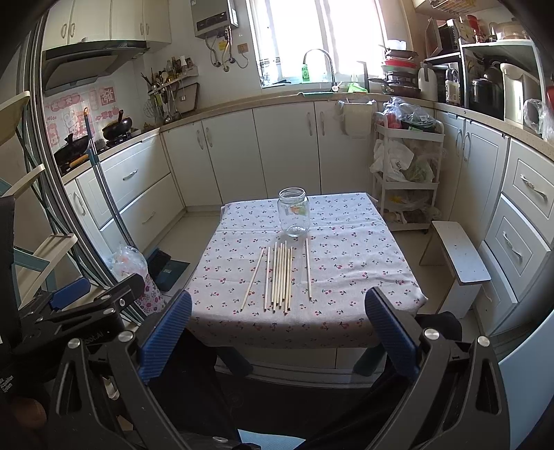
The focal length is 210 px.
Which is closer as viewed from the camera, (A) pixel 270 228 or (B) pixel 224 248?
(B) pixel 224 248

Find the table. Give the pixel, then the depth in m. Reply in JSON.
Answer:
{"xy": [363, 249], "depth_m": 0.501}

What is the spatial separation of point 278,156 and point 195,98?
1.045m

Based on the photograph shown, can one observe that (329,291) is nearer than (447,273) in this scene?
Yes

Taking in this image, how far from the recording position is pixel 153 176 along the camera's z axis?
1.317 metres

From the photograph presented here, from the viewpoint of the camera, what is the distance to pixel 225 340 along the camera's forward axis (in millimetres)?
404

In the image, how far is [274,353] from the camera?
0.715 metres

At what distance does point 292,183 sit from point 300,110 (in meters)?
0.495

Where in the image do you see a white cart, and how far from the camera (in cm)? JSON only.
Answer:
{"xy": [405, 165], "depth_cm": 87.7}

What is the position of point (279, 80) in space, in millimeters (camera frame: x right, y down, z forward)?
(5, -1285, 1480)

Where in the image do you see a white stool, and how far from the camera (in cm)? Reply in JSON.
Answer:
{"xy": [461, 256], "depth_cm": 60.3}

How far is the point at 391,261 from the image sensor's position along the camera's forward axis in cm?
44.5

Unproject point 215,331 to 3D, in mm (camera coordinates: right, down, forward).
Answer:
(-131, 206, 394)

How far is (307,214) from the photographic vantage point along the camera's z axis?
57.2cm

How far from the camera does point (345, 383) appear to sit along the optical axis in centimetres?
57.4

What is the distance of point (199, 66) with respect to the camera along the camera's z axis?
1.392 meters

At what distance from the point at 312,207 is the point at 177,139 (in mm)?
1219

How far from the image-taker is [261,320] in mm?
378

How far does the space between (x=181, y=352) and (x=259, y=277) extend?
0.253 metres
